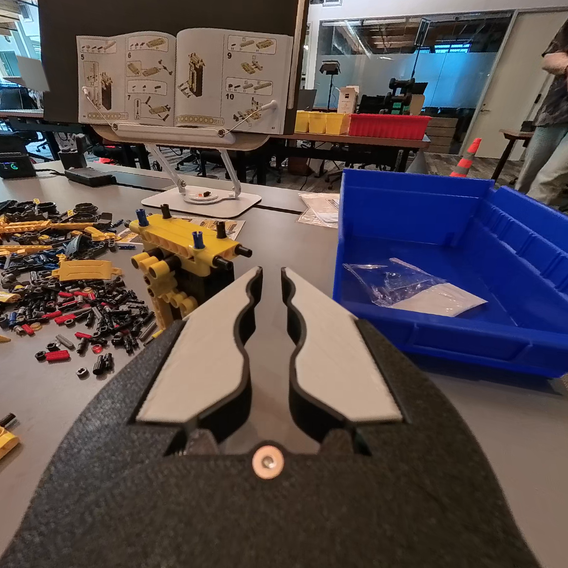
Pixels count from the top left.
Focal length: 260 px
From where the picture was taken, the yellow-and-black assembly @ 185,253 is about 5 inches away.
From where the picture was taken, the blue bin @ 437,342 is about 8 inches away.
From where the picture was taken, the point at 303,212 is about 22 inches away.
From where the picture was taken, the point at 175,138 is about 17 inches away.
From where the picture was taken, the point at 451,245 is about 17 inches away.
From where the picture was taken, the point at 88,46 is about 17 inches away.
